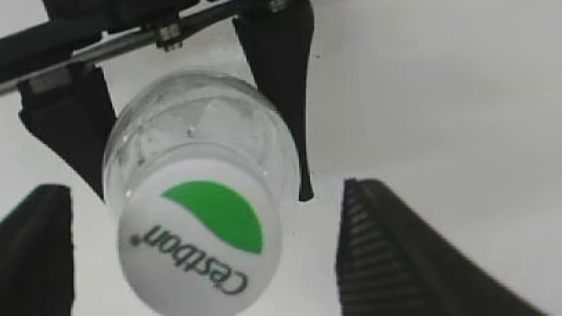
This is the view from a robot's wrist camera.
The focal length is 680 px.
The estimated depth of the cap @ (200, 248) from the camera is 5.2in.
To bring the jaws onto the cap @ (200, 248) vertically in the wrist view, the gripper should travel 0.3in down.
